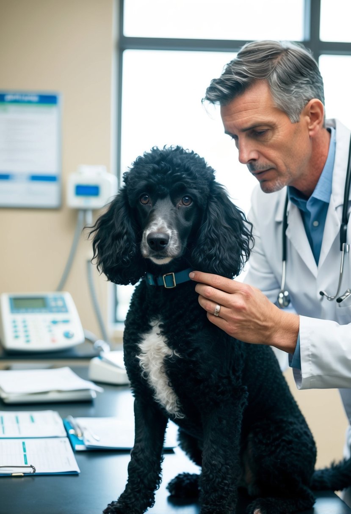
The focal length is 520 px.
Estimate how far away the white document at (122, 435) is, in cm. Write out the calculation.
Edge pixels: (71, 434), (175, 436)
True span parallel to the image plane ~ 24.6 cm
Span in the image = sqrt((175 - 71)**2 + (436 - 434)**2) = 104 px
Depth = focal length * true span / span in the image = 520 * 24.6 / 104 = 123.0 cm
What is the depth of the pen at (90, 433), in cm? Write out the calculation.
Edge pixels: (77, 423), (99, 440)
True span parallel to the image plane ~ 6.6 cm
Span in the image = sqrt((99 - 77)**2 + (440 - 423)**2) = 28 px
Depth = focal length * true span / span in the image = 520 * 6.6 / 28 = 122.6 cm
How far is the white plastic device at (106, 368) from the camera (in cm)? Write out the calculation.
Edge pixels: (88, 370), (126, 371)
True span parallel to the image plane ~ 12.4 cm
Span in the image = sqrt((126 - 88)**2 + (371 - 370)**2) = 38 px
Depth = focal length * true span / span in the image = 520 * 12.4 / 38 = 169.7 cm
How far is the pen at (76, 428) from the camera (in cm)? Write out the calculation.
Edge pixels: (69, 415), (81, 438)
True span parallel to the image plane ~ 6.0 cm
Span in the image = sqrt((81 - 69)**2 + (438 - 415)**2) = 26 px
Depth = focal length * true span / span in the image = 520 * 6.0 / 26 = 120.0 cm
